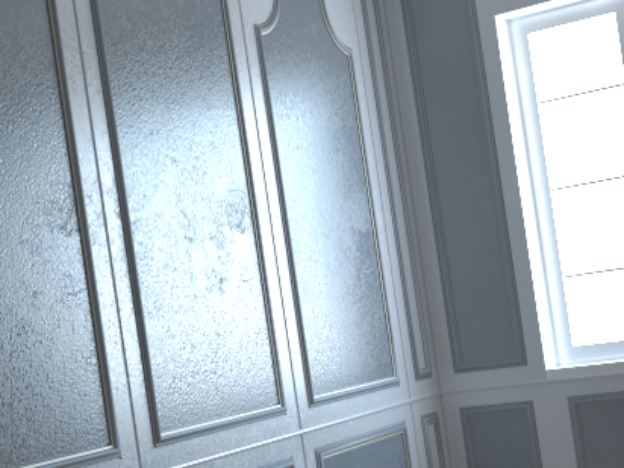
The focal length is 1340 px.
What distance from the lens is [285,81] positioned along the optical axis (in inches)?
206

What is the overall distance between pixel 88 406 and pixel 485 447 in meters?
2.63

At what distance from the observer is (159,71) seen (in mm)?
4440

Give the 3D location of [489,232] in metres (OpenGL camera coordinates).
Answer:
(0.77, 0.00, -5.97)

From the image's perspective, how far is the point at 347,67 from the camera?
5745mm

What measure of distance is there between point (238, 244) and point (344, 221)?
87 centimetres

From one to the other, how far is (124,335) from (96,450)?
39cm

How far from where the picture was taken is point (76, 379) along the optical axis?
3.78 meters

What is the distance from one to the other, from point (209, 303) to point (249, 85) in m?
0.92

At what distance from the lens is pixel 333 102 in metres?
5.58

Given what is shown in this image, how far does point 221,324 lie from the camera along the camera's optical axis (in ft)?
14.9

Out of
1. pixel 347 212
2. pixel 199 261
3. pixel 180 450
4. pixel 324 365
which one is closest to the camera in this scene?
pixel 180 450

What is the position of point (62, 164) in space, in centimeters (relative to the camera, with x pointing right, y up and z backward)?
(-73, 20, -389)

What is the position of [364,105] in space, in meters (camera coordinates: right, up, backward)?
(0.22, 0.55, -5.84)

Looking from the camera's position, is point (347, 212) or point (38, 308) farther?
point (347, 212)

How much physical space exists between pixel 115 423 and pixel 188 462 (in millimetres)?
405

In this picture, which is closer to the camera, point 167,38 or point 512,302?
point 167,38

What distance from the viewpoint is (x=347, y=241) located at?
5.48 metres

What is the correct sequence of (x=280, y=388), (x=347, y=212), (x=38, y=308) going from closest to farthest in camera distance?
(x=38, y=308) < (x=280, y=388) < (x=347, y=212)

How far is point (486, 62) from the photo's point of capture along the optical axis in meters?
5.97

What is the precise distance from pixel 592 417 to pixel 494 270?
758 millimetres

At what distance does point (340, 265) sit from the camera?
5.39 m
